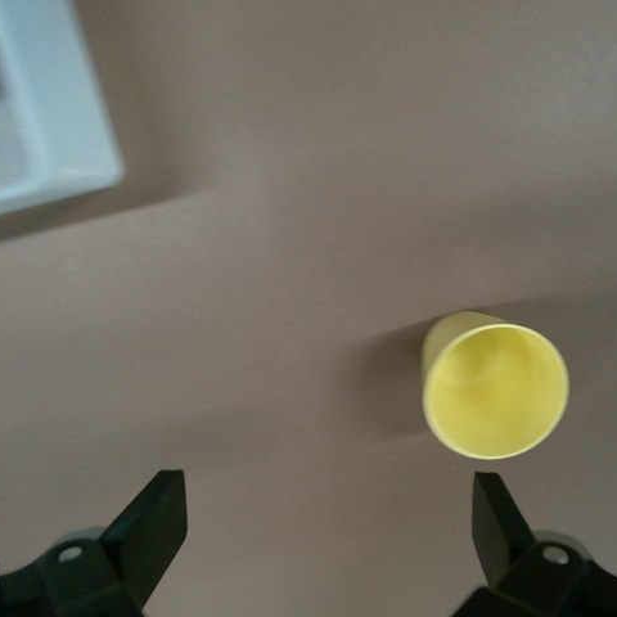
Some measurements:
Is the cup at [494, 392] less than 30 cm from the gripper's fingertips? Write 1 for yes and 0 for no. 1
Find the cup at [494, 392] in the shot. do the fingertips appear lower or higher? lower
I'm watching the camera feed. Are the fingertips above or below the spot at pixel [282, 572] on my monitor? above
